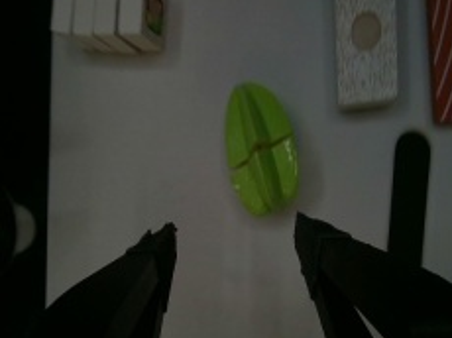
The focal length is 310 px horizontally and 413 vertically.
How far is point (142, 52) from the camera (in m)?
0.266
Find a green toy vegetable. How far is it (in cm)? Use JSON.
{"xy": [260, 144], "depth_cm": 19.1}
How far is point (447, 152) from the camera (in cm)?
20.1
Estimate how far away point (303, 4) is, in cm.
22.6
